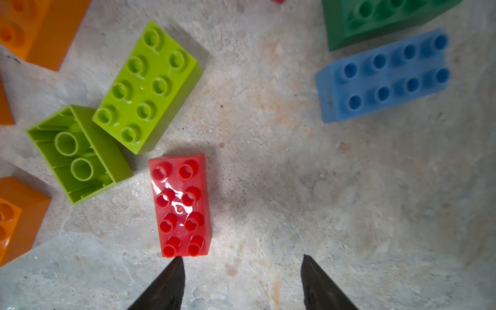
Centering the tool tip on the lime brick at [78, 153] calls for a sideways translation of 10.1 cm to the left.
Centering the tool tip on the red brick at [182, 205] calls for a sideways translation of 3.8 cm to the left.
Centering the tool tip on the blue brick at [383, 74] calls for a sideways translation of 8.2 cm to the right.
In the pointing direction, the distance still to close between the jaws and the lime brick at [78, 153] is 3.5 cm.
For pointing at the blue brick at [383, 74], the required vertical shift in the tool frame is up.
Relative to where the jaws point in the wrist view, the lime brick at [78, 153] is 4.5 cm up.
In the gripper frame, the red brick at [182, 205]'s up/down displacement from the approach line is 1.6 cm up.
